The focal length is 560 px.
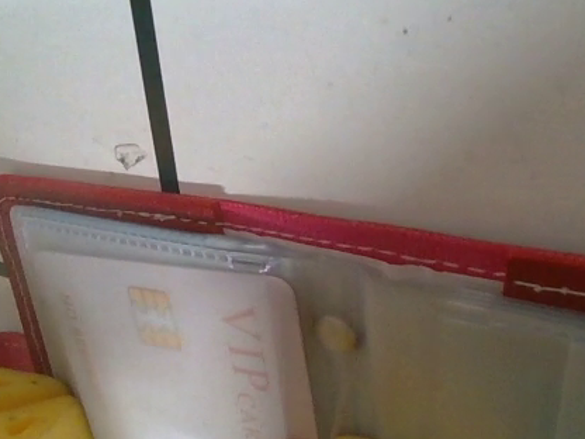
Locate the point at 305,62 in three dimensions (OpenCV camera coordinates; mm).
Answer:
(2, -19, 71)

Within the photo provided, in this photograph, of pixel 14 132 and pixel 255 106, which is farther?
pixel 14 132

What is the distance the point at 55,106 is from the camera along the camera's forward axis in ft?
0.322

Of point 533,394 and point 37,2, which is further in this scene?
point 37,2

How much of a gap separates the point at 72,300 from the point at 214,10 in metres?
0.059

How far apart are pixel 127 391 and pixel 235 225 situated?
0.146 feet

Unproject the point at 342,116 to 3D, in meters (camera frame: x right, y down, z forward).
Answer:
(0.006, -0.013, 0.071)

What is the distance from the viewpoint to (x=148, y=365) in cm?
9.9

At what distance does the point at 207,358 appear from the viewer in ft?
0.296

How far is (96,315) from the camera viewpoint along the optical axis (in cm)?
10.1

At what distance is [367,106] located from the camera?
6.9 cm

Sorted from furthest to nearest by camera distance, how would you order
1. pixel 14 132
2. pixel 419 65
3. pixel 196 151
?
pixel 14 132
pixel 196 151
pixel 419 65

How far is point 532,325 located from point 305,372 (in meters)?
0.034

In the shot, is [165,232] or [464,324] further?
[165,232]

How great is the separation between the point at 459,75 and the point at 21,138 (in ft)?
0.270

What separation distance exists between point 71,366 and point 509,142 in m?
0.094

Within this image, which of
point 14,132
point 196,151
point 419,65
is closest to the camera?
point 419,65

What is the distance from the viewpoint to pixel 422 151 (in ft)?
0.220

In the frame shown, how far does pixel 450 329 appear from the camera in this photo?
0.068 meters

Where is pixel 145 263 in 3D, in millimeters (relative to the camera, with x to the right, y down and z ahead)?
(-24, 7, 90)

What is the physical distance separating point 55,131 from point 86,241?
21 millimetres

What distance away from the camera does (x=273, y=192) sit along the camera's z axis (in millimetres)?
80

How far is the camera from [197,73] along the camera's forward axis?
3.16 inches
